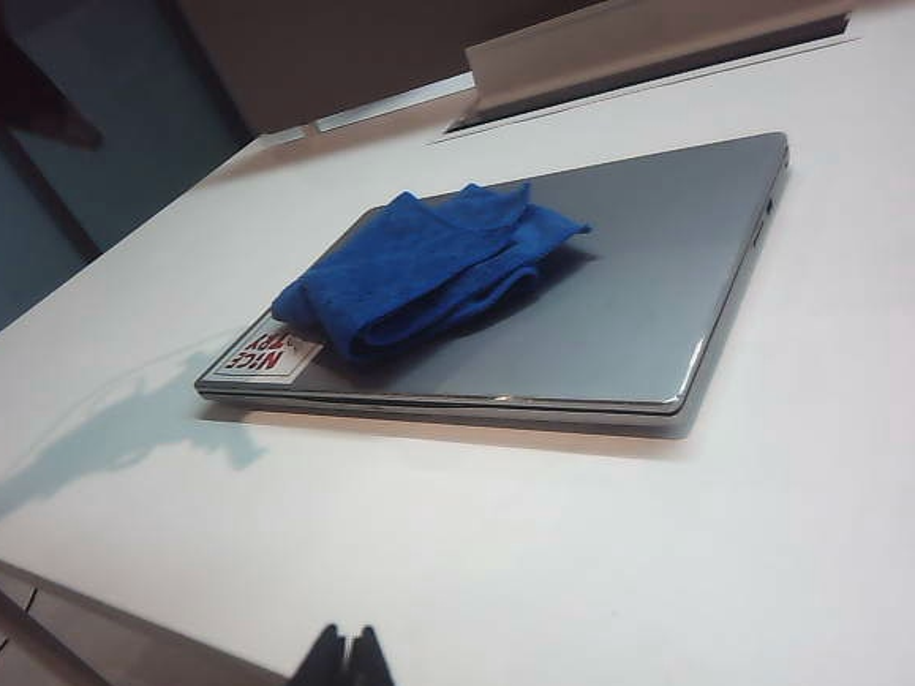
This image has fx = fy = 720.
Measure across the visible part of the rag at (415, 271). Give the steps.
Actual size ≈ 15.6 cm
Endpoints: (313, 334), (531, 201)
Size in pixels = √((531 − 313)² + (334 − 201)²) = 255 px
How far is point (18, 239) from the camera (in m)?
2.032
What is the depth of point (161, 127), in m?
2.286
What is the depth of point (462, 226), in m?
0.437
